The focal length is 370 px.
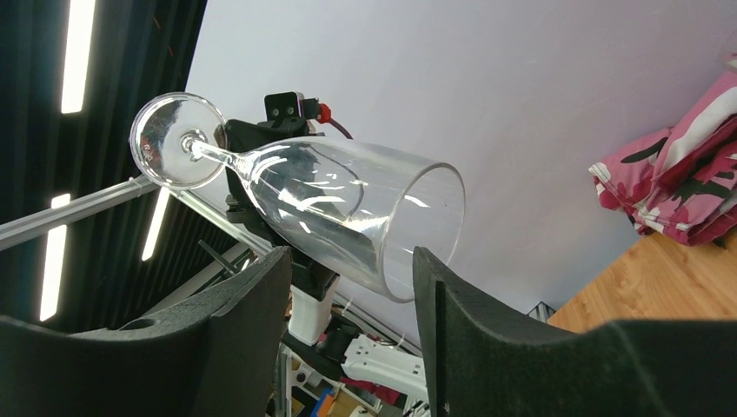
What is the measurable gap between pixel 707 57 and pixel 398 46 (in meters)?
0.48

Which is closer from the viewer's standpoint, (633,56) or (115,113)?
(633,56)

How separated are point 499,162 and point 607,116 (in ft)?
0.62

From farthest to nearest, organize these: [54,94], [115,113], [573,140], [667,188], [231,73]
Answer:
[115,113], [54,94], [231,73], [573,140], [667,188]

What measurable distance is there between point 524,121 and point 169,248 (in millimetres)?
3976

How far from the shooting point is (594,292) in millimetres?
649

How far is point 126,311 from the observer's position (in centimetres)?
380.3

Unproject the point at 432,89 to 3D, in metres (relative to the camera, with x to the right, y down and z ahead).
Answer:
(0.126, -0.217, 0.697)

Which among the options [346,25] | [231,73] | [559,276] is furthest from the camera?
[231,73]

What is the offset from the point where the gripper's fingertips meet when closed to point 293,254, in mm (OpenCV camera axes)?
(-81, 38, 303)

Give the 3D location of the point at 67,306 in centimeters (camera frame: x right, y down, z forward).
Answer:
(-237.7, 79.8, 295.2)

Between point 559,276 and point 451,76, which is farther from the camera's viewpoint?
point 559,276

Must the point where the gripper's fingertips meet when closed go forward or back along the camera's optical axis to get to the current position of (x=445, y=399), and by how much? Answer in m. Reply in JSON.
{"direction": "back", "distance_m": 0.066}

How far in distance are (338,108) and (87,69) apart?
1835mm

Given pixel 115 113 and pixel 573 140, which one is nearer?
pixel 573 140

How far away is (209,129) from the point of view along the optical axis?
30.0cm

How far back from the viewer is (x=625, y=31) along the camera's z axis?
57.8cm

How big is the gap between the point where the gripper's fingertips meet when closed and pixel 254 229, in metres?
0.36

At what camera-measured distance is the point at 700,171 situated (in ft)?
1.74

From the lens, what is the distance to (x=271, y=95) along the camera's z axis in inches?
16.50

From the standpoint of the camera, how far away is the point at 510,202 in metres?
0.73

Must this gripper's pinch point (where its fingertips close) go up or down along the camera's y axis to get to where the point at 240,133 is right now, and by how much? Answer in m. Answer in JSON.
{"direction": "up", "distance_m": 0.076}

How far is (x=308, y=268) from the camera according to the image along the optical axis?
1.477 ft

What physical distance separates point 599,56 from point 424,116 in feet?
0.98

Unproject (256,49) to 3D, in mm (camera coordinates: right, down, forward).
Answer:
(-224, -324, 770)

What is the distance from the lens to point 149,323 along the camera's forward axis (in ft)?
0.24

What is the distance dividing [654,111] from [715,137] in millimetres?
110
